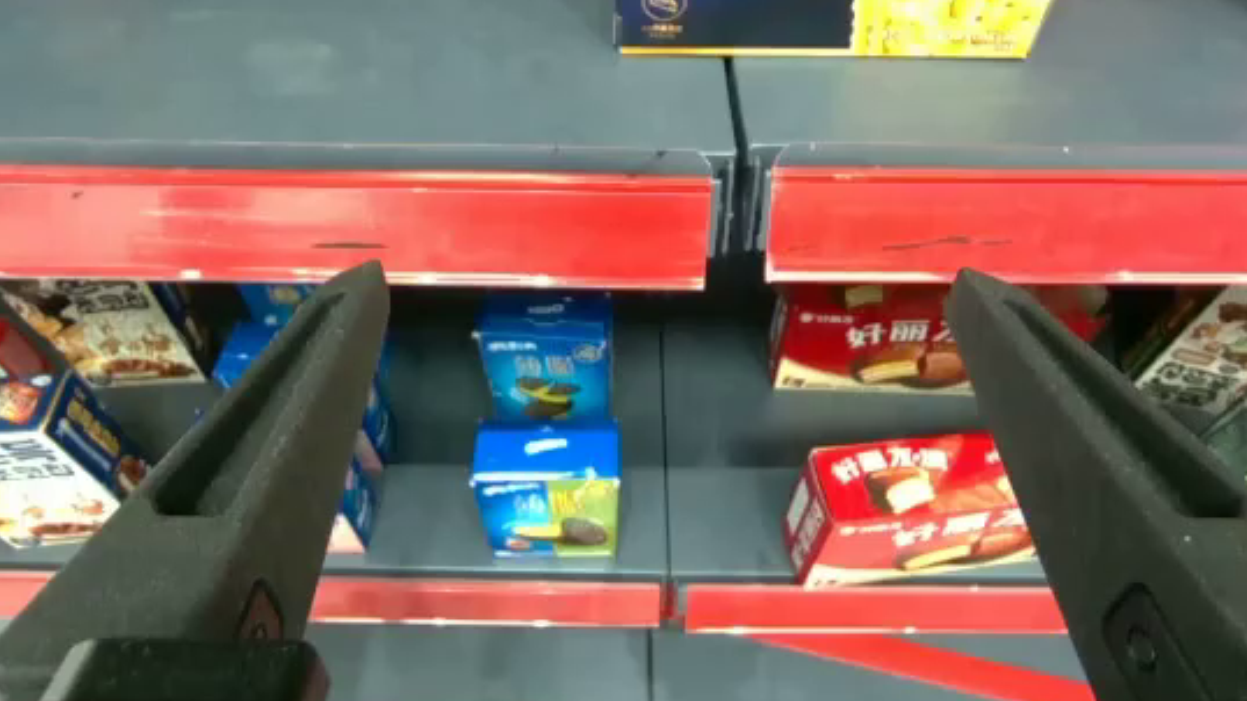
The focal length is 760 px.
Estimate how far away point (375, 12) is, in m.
0.317
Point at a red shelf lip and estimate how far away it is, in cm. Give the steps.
Position in the image: (867, 223)
Opposite edges: (1065, 280), (1066, 169)
Size in the image = sqrt((1066 - 1065)**2 + (280 - 169)**2) = 111 px
Physical size ~ 4.0 cm
Depth = focal length * physical size / size in the image = 760 * 4.0 / 111 = 27.4 cm
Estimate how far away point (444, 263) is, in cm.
27.0
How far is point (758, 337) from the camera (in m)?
0.702
